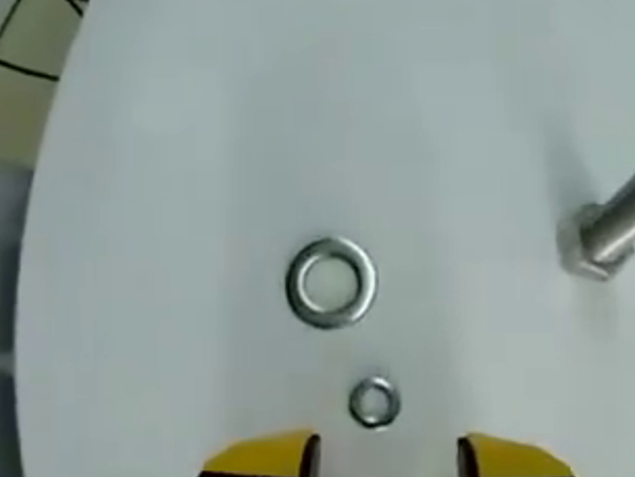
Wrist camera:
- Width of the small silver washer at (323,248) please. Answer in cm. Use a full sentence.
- A gripper closing on the small silver washer at (323,248) needs an opening of about 3.5 cm.
